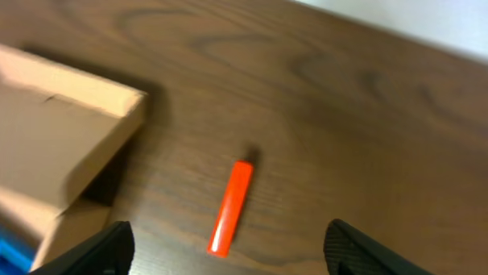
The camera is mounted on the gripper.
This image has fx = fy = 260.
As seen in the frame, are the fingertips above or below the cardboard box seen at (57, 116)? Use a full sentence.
The fingertips appear below the cardboard box seen at (57, 116) in the frame.

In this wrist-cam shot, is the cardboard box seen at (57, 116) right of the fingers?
no

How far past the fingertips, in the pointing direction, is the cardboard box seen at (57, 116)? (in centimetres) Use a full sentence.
The remaining forward travel before the fingers are even with the cardboard box seen at (57, 116) is 19.8 centimetres.

